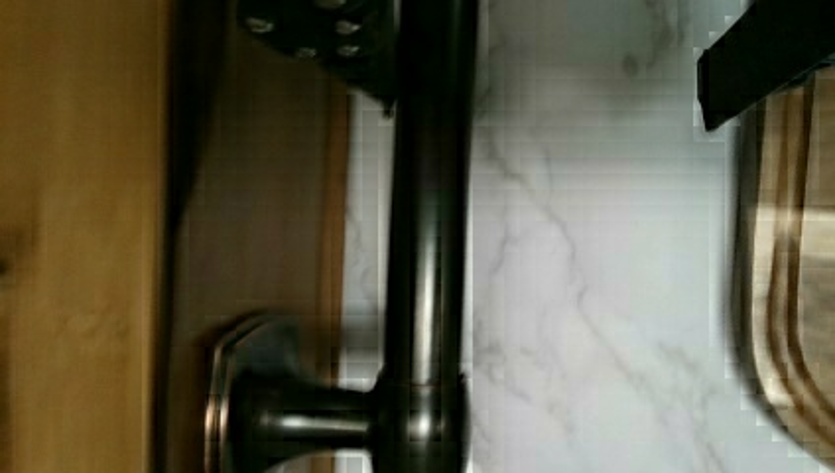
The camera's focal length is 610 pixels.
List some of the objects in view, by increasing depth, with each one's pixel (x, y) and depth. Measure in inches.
wooden cabinet: [164, 178], 4.8 in
dark metal bar handle: [262, 412], 6.1 in
wooden cutting board: [784, 269], 8.0 in

